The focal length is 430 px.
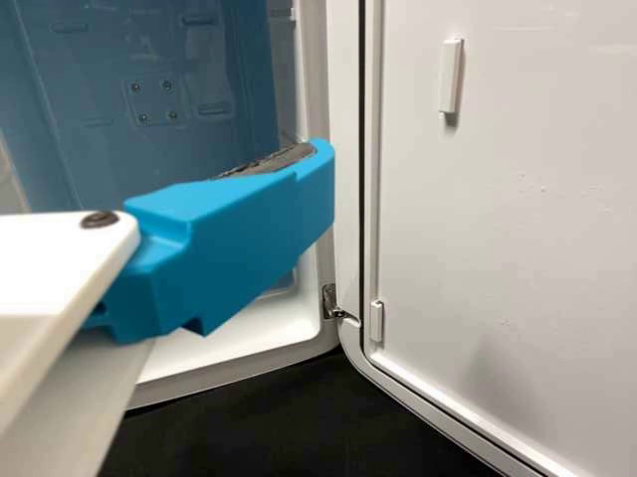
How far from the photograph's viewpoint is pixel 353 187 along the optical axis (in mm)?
290

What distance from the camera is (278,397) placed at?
1.173ft

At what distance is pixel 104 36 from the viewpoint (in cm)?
41.2

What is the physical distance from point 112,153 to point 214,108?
0.379 feet

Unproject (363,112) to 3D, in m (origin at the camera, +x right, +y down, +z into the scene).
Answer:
(0.030, -0.076, 0.262)

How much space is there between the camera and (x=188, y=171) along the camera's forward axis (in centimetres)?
49.3

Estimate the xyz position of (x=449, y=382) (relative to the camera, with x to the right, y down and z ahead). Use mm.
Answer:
(91, 96, 293)

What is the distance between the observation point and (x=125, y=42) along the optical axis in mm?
421

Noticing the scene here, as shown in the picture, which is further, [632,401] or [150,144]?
[150,144]

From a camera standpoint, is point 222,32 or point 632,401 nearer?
point 632,401

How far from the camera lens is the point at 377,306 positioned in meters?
0.313

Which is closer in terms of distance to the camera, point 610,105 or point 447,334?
point 610,105

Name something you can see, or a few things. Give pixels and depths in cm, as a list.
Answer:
- open door [518, 218]: 21.7 cm
- blue chamber [150, 90]: 44.5 cm

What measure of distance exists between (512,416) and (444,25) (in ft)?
0.735

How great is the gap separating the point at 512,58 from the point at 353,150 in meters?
0.107

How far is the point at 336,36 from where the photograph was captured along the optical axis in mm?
258

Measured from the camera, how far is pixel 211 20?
1.439 feet

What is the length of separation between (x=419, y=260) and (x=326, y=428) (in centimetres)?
15.1
